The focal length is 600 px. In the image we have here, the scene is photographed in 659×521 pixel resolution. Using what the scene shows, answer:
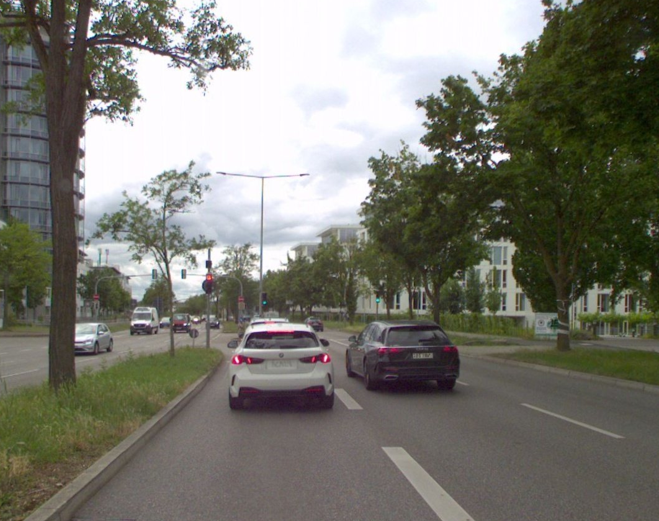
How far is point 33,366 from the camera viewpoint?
19.9m

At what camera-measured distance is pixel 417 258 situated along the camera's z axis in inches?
1415

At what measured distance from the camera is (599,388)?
13.0 m

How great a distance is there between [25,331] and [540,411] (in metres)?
53.3

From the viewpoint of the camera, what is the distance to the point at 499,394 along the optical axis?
12.0m

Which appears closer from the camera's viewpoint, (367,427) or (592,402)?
(367,427)

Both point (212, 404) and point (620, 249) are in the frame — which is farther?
point (620, 249)

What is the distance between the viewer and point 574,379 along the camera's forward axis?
14.6m

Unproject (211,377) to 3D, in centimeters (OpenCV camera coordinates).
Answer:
(-315, 303, 1533)

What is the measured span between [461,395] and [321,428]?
4289 millimetres

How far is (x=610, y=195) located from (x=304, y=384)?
13.6 meters

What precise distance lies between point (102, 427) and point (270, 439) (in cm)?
209

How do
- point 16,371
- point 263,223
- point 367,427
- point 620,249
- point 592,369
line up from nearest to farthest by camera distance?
point 367,427 < point 592,369 < point 16,371 < point 620,249 < point 263,223

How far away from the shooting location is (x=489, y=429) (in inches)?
327

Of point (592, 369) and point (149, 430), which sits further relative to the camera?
point (592, 369)

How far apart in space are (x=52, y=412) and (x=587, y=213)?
1930cm

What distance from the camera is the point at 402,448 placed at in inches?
276

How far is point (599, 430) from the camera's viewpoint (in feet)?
26.7

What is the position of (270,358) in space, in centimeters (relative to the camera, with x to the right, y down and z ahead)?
(-101, 159, 973)

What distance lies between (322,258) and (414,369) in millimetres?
55490

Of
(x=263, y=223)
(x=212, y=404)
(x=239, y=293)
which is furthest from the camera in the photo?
(x=239, y=293)

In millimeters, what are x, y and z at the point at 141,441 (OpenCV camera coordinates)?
(-2260, 2121, 6812)

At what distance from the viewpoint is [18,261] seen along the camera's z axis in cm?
5238
